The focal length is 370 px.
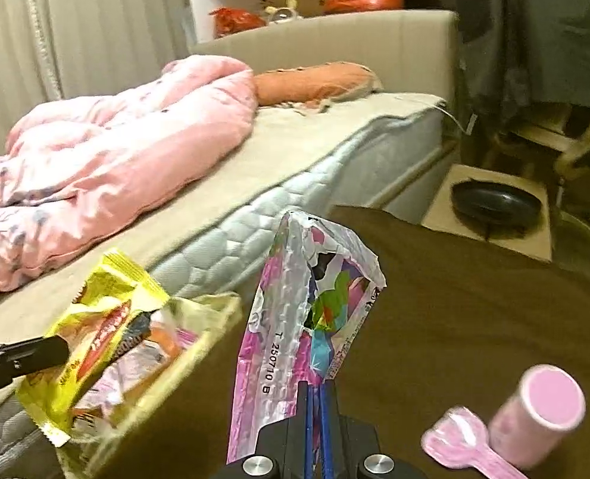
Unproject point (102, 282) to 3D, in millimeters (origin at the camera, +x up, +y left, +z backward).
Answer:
(-25, 131, -226)

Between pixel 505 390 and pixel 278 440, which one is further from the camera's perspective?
pixel 505 390

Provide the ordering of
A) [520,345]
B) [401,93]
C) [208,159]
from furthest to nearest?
[401,93] → [208,159] → [520,345]

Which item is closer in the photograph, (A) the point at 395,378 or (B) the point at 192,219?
(A) the point at 395,378

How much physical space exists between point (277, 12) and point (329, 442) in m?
2.248

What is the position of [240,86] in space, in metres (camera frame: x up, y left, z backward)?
(0.505, 0.178, -1.125)

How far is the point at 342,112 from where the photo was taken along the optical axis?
103.5 cm

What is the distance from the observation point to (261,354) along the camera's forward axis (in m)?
0.122

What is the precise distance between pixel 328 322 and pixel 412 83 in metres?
1.336

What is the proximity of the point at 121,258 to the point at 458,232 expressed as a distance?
760mm

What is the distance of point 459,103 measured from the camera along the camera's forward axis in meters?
1.198

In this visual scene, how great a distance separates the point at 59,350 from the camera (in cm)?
19.2

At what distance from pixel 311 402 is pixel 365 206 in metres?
0.818

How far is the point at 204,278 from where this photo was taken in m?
0.528

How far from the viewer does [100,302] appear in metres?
0.219

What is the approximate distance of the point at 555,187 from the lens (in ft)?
3.760

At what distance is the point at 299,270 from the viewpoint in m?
0.122

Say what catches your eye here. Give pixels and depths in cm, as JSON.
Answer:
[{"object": "pink spoon", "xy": [473, 454], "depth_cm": 20.9}, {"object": "bag", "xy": [192, 330], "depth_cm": 36.3}, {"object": "yellow wrapper", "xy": [103, 330], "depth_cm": 20.5}, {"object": "small pink bottle", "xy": [543, 412], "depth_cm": 17.1}]
